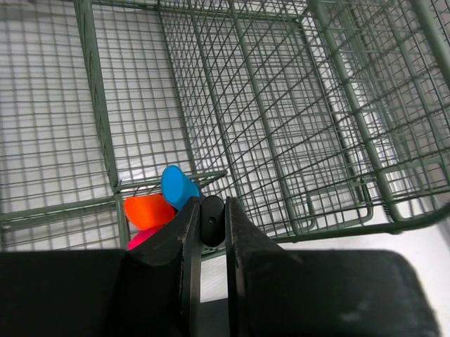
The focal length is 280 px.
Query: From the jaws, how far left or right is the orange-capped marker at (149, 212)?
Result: Around 45 millimeters left.
